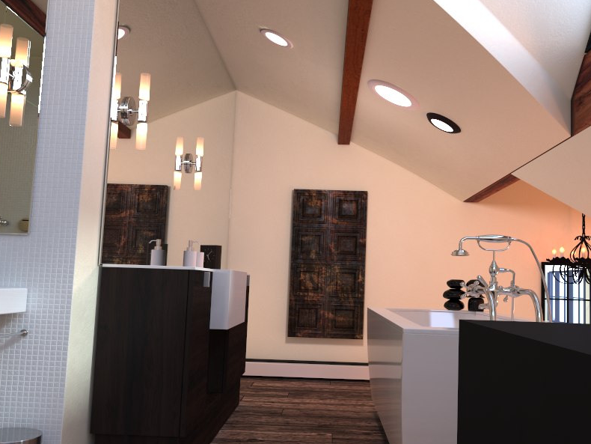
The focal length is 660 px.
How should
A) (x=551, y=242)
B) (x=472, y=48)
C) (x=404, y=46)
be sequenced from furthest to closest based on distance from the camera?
(x=551, y=242)
(x=404, y=46)
(x=472, y=48)

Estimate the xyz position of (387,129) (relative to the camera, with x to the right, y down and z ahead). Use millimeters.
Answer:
(684, -686, 4937)

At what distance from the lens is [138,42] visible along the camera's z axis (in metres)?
3.00

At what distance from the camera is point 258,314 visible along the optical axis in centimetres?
576

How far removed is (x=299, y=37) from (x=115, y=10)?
1449 millimetres

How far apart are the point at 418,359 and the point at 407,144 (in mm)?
2974

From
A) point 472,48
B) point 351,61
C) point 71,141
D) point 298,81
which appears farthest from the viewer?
point 298,81

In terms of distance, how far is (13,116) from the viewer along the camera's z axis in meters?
2.42

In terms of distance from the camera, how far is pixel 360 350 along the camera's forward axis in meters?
5.70

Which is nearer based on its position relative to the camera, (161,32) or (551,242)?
(161,32)

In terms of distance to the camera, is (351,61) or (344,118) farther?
(344,118)

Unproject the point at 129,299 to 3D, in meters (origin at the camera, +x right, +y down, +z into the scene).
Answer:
(-0.65, 0.30, 2.59)

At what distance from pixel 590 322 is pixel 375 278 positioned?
1.88 meters

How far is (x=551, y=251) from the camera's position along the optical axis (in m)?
5.69

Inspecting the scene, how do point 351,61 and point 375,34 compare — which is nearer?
point 375,34

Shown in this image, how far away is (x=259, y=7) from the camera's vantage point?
3768 millimetres

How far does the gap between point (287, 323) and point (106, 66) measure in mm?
3521

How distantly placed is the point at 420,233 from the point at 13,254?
13.1 feet

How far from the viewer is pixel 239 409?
4139 mm

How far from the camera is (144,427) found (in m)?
2.55

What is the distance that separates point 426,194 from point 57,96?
392cm

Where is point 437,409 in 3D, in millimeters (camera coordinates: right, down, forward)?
(503, 664, 2333)

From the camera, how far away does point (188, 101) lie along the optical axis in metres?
4.06
